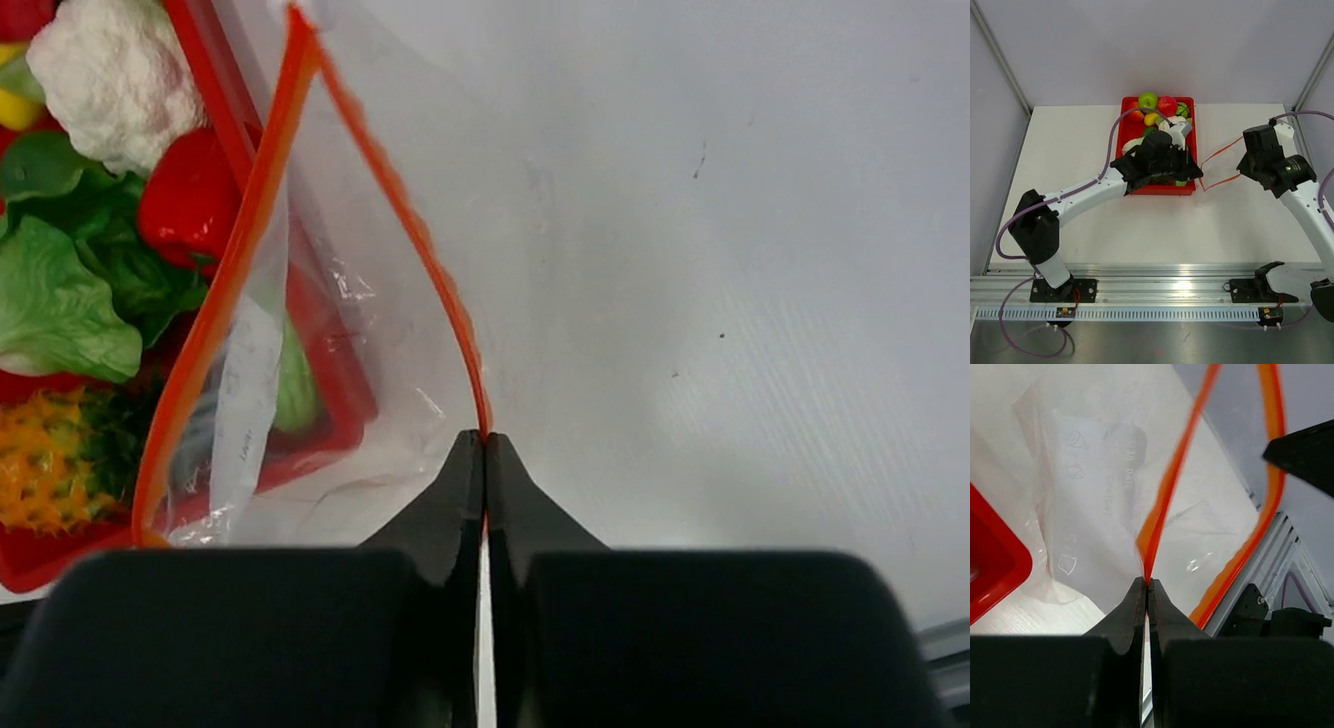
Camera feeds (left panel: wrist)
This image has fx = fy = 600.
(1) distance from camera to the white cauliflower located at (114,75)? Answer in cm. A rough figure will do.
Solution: 36 cm
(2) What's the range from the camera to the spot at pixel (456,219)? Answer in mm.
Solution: 396 mm
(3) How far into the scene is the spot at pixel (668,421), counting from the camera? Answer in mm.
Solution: 369 mm
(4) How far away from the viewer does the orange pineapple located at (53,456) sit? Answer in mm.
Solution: 362 mm
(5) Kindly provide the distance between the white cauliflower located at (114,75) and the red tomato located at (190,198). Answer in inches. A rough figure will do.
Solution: 3 in
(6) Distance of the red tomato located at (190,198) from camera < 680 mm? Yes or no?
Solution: yes
